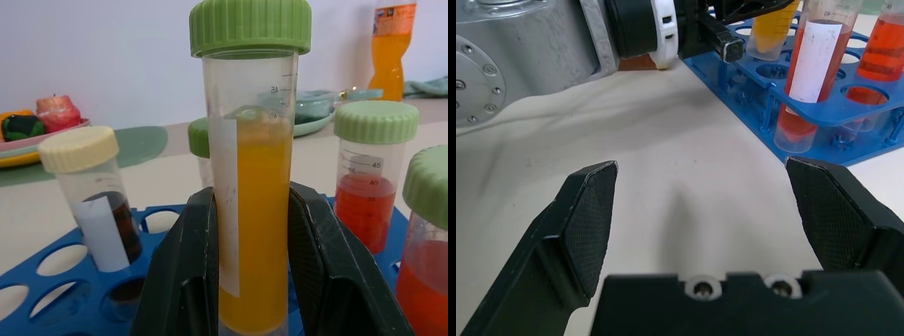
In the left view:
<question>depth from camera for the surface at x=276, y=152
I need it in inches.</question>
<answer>About 3.1 inches.</answer>
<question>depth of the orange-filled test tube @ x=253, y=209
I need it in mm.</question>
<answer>About 81 millimeters.</answer>
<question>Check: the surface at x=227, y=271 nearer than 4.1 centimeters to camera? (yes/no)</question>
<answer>No.</answer>
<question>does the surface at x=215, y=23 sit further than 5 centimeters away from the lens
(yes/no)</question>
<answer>Yes.</answer>
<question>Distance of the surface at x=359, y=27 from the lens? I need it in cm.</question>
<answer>About 54.1 centimeters.</answer>
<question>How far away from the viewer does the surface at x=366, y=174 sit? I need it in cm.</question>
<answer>About 12.7 centimeters.</answer>
